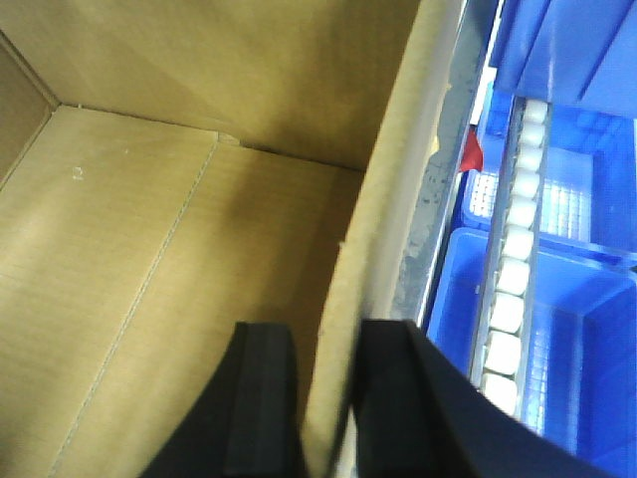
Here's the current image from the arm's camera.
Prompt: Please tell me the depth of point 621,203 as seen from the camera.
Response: Roughly 0.989 metres

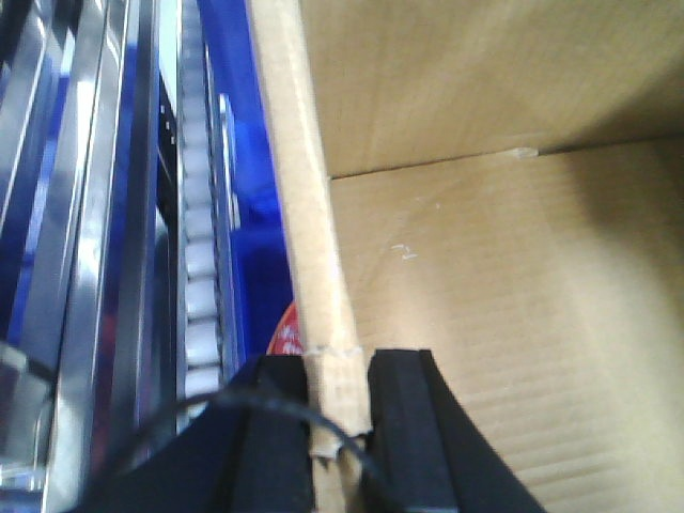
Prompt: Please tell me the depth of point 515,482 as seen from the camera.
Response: Roughly 0.074 metres

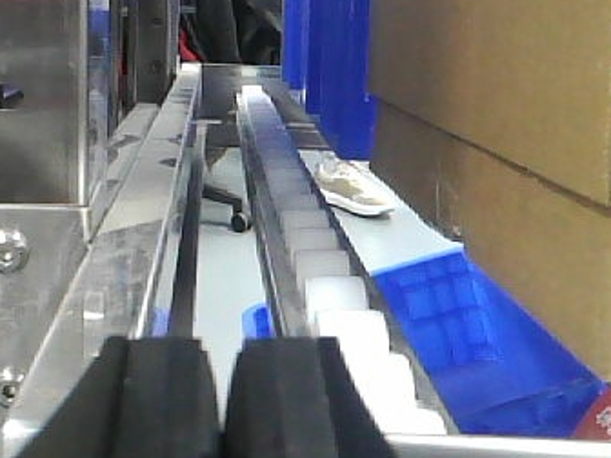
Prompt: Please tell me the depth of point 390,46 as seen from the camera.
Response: Roughly 0.480 metres

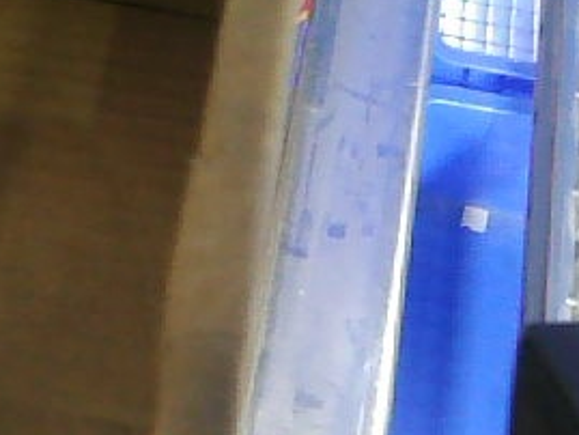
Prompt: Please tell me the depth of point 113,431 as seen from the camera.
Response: Roughly 0.276 metres

